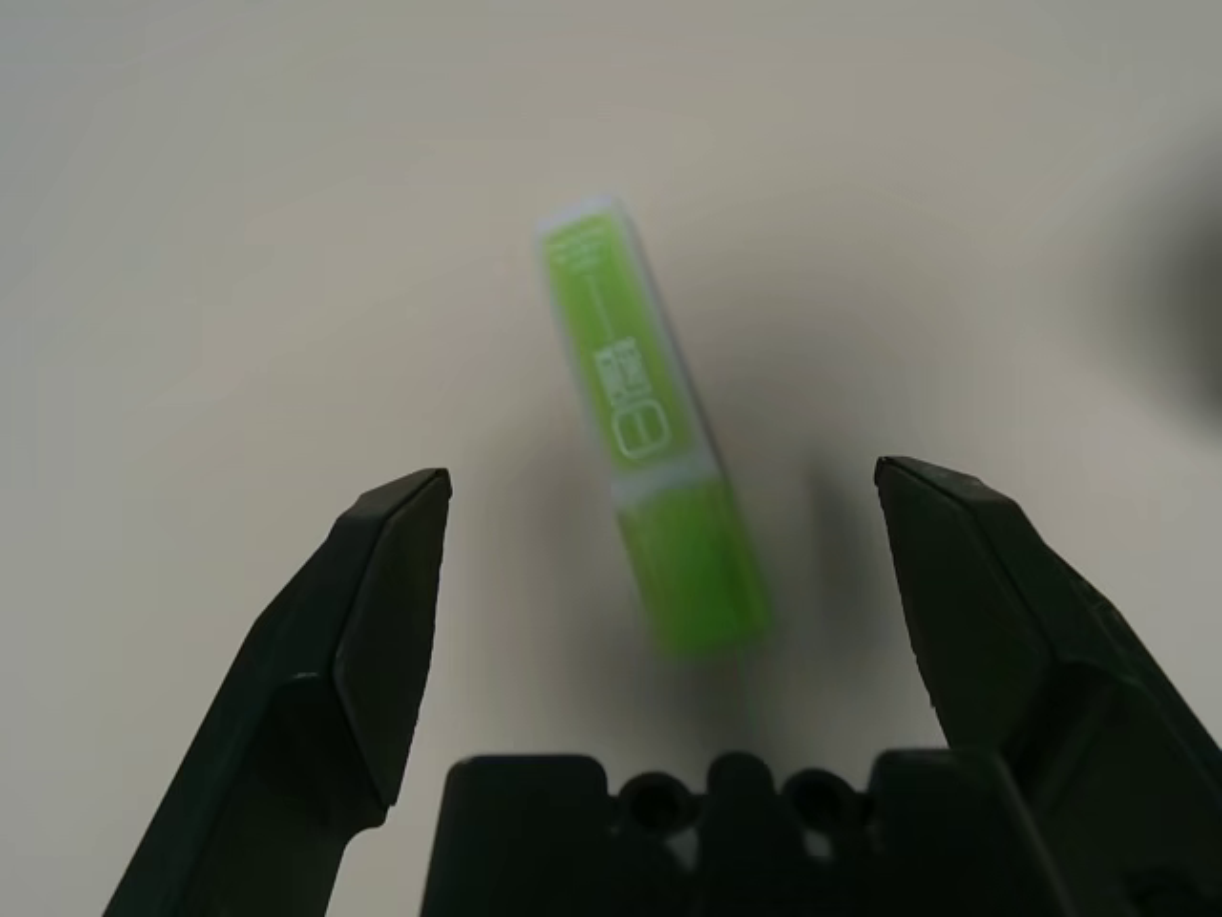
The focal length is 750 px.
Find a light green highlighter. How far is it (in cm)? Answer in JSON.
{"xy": [680, 524], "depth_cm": 17.0}
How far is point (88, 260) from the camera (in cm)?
23.4
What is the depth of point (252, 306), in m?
0.214
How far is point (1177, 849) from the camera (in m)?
0.064
